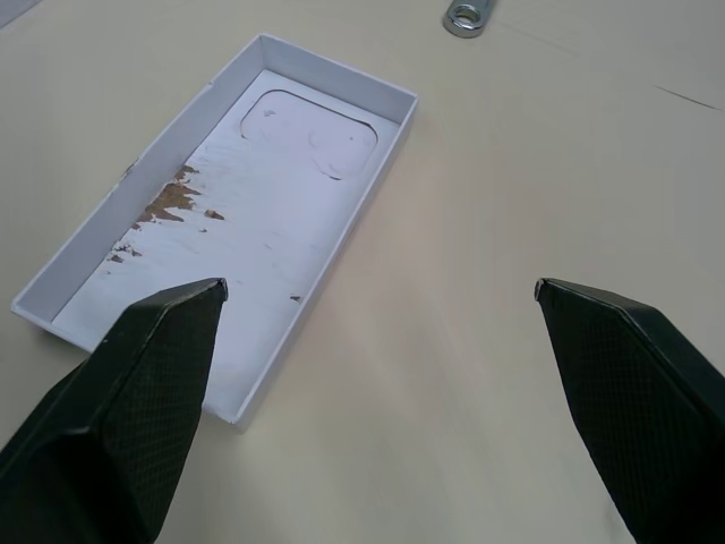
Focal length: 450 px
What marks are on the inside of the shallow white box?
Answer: brown torn or scuffed patches
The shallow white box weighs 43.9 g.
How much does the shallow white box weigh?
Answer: 43.9 g
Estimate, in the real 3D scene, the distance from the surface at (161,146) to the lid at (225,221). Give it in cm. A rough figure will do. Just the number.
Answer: 5
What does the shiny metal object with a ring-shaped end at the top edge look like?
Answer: the ring end of a wrench
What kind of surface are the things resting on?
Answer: a plain pale beige tabletop
